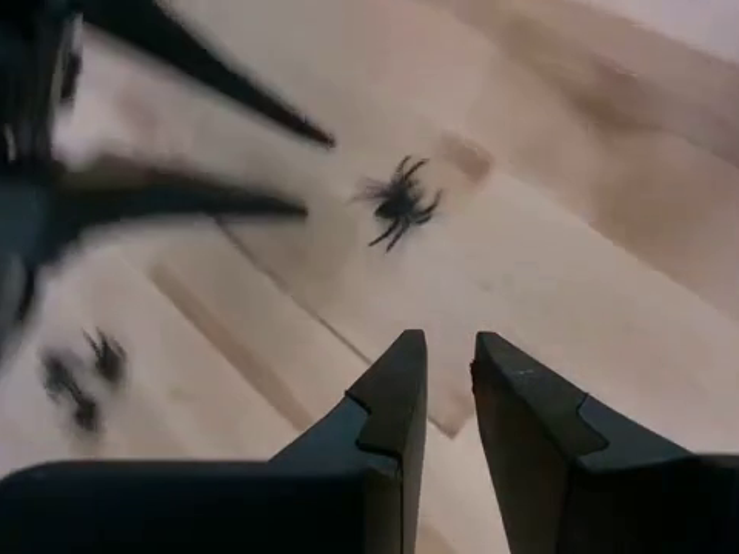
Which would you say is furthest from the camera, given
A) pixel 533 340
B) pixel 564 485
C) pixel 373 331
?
pixel 373 331

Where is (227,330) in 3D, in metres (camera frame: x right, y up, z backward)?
(-0.061, -0.023, -0.223)

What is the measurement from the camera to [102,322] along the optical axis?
261 millimetres

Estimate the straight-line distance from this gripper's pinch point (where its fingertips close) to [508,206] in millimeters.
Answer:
74

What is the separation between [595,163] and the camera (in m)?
0.150

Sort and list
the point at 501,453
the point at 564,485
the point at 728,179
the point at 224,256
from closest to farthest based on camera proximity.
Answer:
1. the point at 564,485
2. the point at 501,453
3. the point at 728,179
4. the point at 224,256

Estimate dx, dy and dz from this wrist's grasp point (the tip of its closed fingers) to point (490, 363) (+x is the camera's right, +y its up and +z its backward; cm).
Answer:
(0.2, 0.2, 1.9)

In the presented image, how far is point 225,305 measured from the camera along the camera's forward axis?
0.223m

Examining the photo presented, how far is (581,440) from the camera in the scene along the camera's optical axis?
0.061m

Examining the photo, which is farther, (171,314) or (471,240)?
(171,314)

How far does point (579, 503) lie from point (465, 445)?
12.1 centimetres

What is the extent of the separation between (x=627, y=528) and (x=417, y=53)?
16.6cm

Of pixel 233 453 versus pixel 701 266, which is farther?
pixel 233 453

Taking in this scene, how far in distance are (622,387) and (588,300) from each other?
0.028 meters

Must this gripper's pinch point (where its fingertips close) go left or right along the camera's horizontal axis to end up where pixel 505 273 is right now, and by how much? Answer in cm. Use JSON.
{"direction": "right", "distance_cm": 2.6}

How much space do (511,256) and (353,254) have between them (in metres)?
0.060

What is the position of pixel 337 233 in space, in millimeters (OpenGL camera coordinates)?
(-12, 17, -195)

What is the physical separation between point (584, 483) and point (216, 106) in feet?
0.693

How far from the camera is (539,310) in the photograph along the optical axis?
0.160 meters

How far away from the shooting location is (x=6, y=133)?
139mm

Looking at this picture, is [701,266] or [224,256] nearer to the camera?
[701,266]

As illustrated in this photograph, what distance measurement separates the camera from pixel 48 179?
14.3cm

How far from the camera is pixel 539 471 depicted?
69 mm

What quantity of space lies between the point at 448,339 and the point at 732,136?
0.347 feet

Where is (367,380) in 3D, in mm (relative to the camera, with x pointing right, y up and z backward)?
(0, -17, -81)

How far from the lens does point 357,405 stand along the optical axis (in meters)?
0.072

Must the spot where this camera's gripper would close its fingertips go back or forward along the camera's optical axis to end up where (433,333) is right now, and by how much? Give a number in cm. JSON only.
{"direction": "forward", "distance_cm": 7.0}
